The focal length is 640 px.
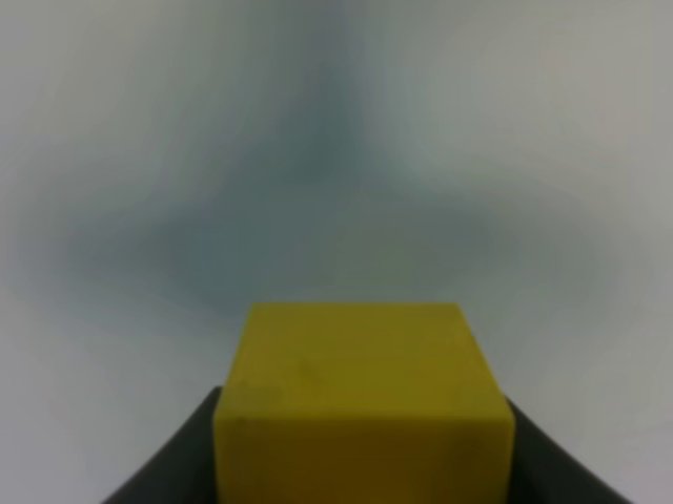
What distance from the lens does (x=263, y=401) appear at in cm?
9.8

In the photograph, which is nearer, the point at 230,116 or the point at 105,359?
the point at 230,116

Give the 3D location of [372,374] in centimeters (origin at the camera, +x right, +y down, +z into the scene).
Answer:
(0.5, 2.0, 10.6)

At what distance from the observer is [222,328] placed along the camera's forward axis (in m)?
0.19

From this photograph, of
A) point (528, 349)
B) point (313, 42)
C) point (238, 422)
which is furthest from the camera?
point (528, 349)

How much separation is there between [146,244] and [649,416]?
0.16m

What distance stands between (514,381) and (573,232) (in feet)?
0.16

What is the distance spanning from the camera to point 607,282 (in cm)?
18.2

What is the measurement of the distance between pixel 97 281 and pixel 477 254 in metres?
0.11

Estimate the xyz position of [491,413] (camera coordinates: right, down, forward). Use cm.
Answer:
(2.3, 2.4, 9.8)

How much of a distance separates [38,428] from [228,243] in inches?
3.36

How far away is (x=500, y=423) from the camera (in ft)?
0.32

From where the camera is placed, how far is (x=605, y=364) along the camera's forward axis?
0.19 m

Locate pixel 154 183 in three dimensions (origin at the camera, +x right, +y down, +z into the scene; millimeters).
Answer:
(-52, -20, 177)

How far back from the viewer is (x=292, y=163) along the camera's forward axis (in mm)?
174

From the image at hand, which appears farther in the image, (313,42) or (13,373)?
(13,373)

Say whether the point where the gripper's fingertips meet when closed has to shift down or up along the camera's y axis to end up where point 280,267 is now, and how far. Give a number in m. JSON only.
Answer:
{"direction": "up", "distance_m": 0.027}

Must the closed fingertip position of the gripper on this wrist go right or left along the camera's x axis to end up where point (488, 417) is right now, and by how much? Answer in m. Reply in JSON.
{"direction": "right", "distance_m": 0.019}

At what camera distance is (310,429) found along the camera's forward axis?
95mm

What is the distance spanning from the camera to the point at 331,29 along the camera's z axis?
0.539 feet

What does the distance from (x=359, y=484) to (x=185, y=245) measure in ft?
0.34

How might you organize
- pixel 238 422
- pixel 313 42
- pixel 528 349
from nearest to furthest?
pixel 238 422
pixel 313 42
pixel 528 349

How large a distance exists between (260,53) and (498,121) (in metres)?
0.07

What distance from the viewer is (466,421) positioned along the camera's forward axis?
96 mm

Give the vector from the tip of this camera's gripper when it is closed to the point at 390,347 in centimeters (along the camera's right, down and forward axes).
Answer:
(0.5, -1.4, -0.8)

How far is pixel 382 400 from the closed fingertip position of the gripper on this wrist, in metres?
0.03

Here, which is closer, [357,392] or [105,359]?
[357,392]
